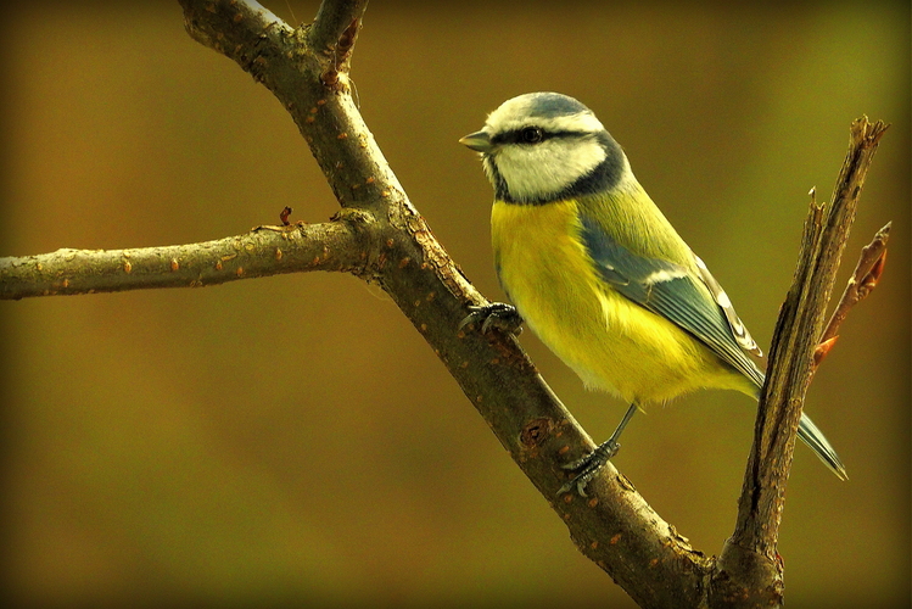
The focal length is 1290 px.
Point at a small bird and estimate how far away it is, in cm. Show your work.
Pixel: (605, 272)
Edge pixels: (492, 115), (839, 476)
Apparent size = √((839 − 492)² + (476 − 115)²) = 501 px
Physical size ≈ 10.6 cm
Depth = focal length × physical size / apparent size = 1290 × 10.6 / 501 = 27.3 cm
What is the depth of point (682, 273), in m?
0.281
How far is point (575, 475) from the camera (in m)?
0.250
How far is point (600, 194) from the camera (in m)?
0.280
